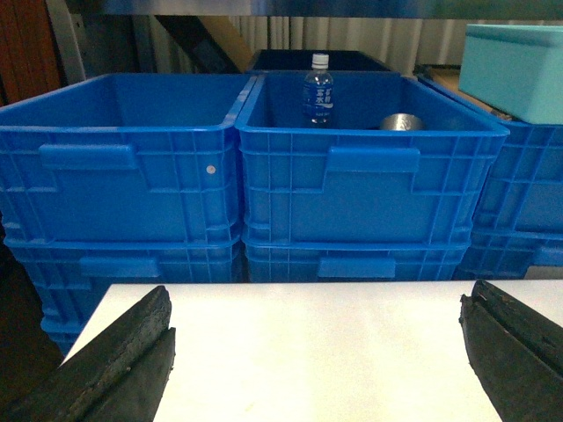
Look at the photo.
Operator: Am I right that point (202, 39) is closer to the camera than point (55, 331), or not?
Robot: no
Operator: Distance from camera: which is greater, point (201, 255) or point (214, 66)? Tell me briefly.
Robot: Point (214, 66) is deeper.
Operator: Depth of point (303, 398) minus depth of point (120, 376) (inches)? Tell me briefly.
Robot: The gap is 10.5 inches.
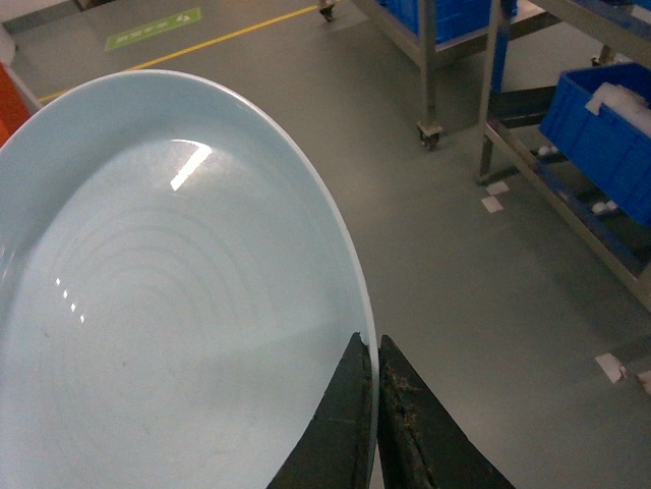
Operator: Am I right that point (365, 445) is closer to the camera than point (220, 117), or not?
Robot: yes
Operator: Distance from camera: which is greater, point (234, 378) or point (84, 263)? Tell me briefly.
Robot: Point (84, 263) is deeper.
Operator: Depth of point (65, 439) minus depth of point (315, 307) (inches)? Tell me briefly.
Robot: The gap is 0.9 inches.
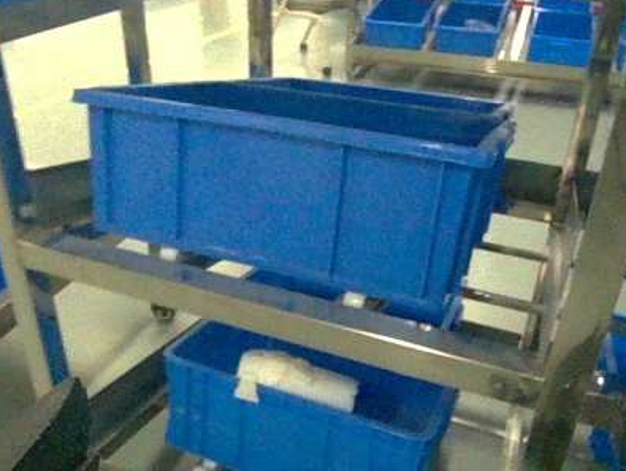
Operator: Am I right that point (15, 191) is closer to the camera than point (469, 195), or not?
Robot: no
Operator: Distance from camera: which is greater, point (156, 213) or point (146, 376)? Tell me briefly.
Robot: Point (146, 376) is deeper.
